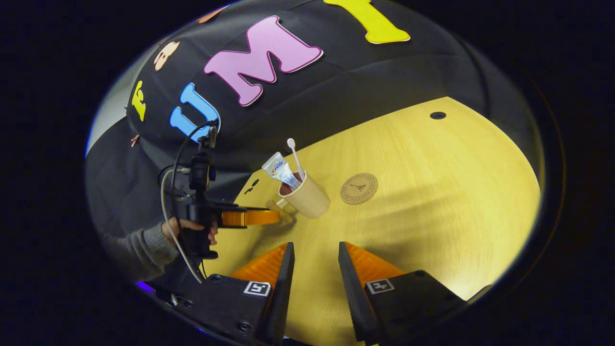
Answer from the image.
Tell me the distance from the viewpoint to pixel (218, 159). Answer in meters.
~0.764 meters
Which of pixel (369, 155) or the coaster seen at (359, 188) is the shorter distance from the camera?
The coaster seen at (359, 188)
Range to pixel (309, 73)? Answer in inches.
~15.3 inches
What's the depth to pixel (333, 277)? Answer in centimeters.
~19.2 centimeters
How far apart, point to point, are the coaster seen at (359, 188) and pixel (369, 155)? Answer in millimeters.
~120 millimeters
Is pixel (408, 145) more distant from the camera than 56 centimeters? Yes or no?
No
